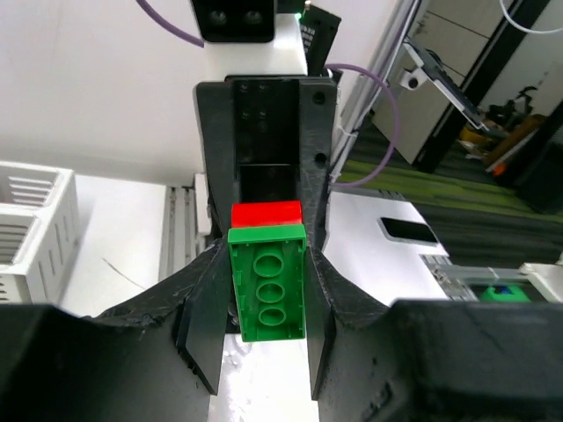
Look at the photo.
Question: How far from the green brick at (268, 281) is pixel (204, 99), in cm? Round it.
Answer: 10 cm

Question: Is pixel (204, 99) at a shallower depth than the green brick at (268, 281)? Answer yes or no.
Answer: no

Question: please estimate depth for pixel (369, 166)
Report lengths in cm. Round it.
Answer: 314 cm

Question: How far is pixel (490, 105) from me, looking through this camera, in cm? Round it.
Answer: 374 cm

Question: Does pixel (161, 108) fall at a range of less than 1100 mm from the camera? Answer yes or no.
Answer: yes

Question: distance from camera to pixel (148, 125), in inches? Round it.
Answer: 27 in

